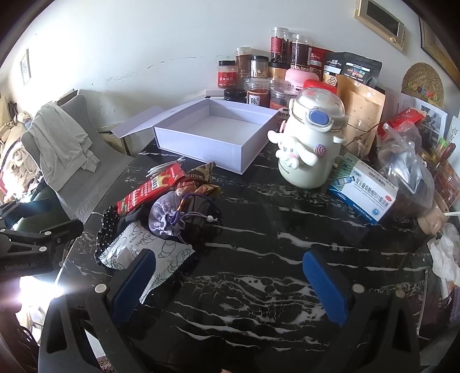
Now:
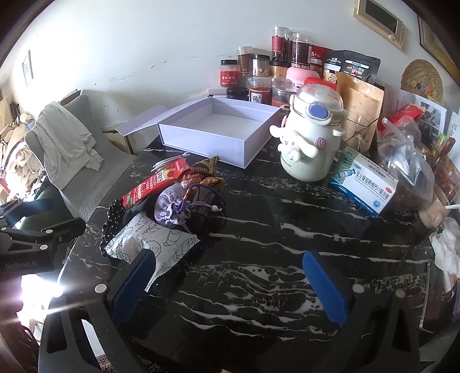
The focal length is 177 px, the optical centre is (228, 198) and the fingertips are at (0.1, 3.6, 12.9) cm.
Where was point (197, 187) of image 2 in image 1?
[192, 196]
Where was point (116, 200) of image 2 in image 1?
[110, 208]
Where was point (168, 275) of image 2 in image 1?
[163, 286]
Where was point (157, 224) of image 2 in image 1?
[151, 235]
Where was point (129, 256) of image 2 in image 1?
[123, 266]
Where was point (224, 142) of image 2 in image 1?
[221, 147]
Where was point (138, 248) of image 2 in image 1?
[132, 259]
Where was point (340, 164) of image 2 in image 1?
[340, 171]
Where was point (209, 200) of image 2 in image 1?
[204, 209]
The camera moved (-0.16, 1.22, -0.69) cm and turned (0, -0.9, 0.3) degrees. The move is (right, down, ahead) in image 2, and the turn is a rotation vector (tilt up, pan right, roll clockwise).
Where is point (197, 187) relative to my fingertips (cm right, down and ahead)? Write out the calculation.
In image 1: (192, 196)
Lens distortion: small
With the camera's turn undone = (192, 196) rotated by (0, 0.9, -0.3) degrees = (195, 196)
Shift in y = 196 - 187 = 9 px, too small to triangulate
Estimated depth: about 22.1 cm
Right of the camera = (x - centre x) * depth / focal length = (197 - 228) * 22.1 / 177 = -3.9 cm
Down from the camera = (y - centre y) * depth / focal length = (187 - 198) * 22.1 / 177 = -1.4 cm
Offset = (right, down, depth) - fingertips = (-3.9, -1.4, 22.1) - (0.1, 3.6, 12.9) = (-4.0, -5.0, 9.2) cm
Between the fingers? no
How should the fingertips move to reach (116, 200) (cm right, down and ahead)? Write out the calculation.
In image 1: (110, 208)
Lens distortion: too large to triangulate
Estimated depth: about 25.1 cm
Right of the camera: about -18.7 cm
Down from the camera: about 0.4 cm
Offset = (right, down, depth) - fingertips = (-18.7, 0.4, 25.1) - (0.1, 3.6, 12.9) = (-18.8, -3.2, 12.2) cm
Between the fingers? no
